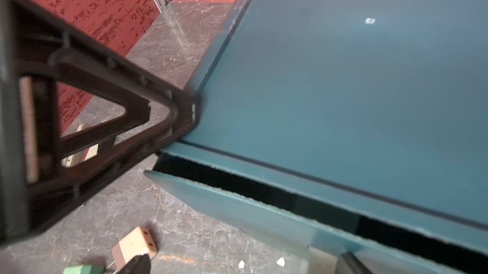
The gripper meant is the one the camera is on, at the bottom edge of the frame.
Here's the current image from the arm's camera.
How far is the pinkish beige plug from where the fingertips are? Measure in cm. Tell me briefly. roughly 27.0 cm
